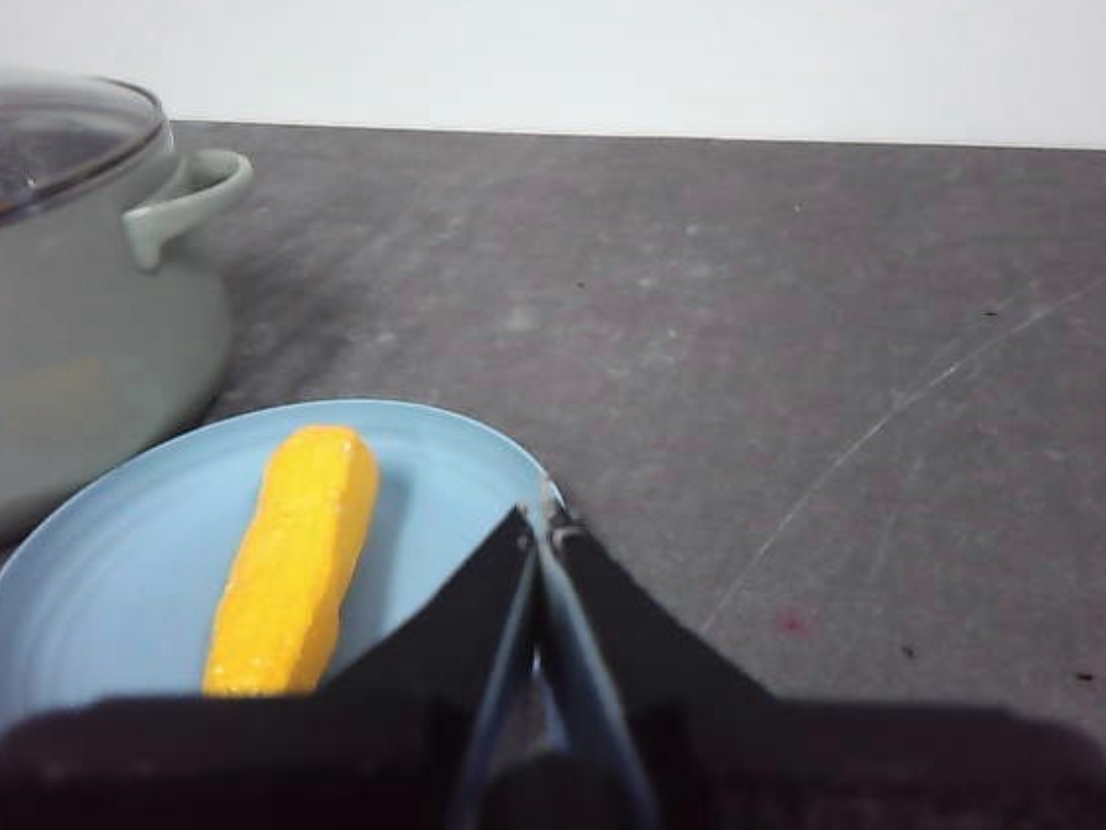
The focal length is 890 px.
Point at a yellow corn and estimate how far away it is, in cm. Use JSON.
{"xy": [276, 623], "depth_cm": 27.0}
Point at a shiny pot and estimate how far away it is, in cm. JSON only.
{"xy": [66, 328], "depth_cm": 32.7}
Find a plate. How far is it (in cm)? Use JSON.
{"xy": [101, 604], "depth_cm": 32.1}
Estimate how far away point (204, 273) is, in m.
0.389
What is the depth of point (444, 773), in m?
0.064
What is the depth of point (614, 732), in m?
0.078
